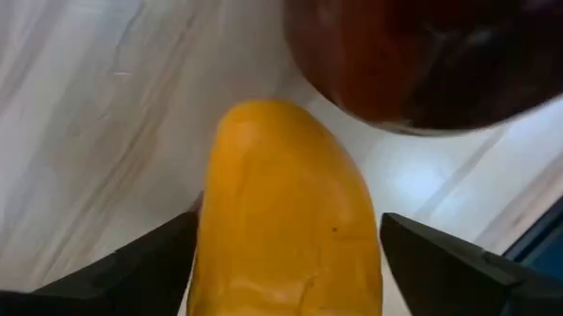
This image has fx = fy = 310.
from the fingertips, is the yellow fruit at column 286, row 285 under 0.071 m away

Yes

